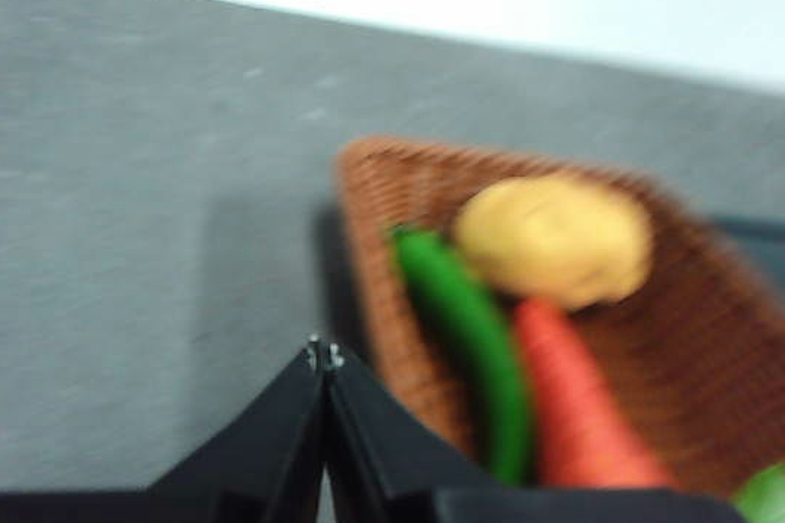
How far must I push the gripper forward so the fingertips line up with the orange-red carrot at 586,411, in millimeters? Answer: 105 millimeters.
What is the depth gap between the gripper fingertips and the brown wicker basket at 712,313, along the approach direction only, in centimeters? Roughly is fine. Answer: 17 centimeters in the pointing direction.
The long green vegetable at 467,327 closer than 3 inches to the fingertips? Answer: No.
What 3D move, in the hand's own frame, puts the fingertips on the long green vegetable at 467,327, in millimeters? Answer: Move 59 millimeters to the right, 67 millimeters down and 142 millimeters forward.
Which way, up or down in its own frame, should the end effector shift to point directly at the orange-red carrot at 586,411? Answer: For pointing at the orange-red carrot at 586,411, the required vertical shift in the tool frame is down.
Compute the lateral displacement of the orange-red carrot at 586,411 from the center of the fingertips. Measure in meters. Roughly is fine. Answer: Estimate: 0.10 meters to the right.
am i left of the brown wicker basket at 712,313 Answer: Yes.
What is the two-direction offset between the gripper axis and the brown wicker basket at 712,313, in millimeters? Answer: Aligning the claw with the brown wicker basket at 712,313 in gripper coordinates takes 179 millimeters to the right and 77 millimeters down.
